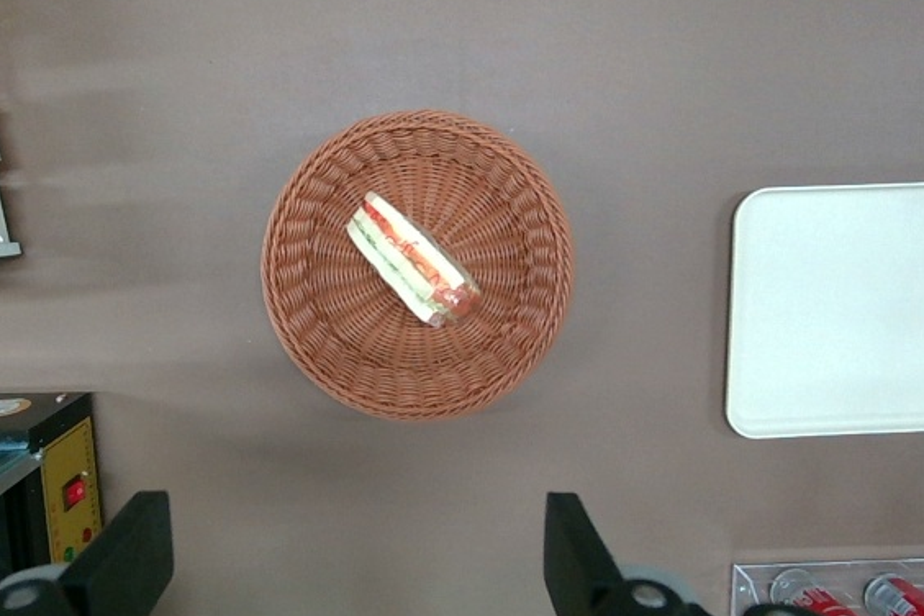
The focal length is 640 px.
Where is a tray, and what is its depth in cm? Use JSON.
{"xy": [829, 274], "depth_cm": 64.2}
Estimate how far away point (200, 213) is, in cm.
62.3
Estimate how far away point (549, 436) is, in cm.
66.3
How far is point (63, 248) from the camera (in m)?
0.63
